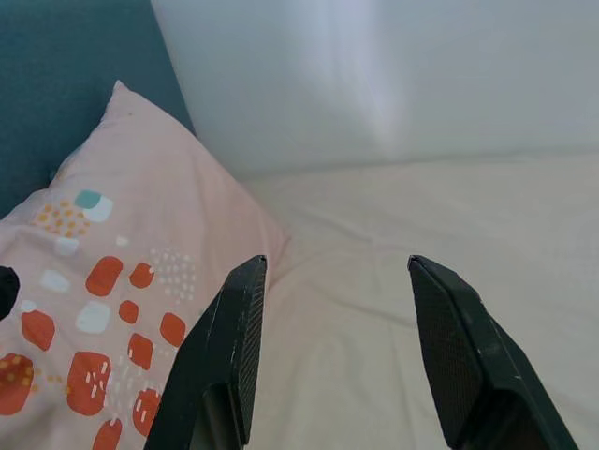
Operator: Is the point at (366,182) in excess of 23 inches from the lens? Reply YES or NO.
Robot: YES
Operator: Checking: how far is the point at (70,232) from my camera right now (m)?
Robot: The depth is 0.333 metres.
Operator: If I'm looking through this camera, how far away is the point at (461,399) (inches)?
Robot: It's about 3.0 inches away.
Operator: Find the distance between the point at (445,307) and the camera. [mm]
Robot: It's 86 millimetres away.
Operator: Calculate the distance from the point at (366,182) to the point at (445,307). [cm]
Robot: I'd say 75.8 centimetres.
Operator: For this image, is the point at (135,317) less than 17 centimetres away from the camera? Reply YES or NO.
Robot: NO
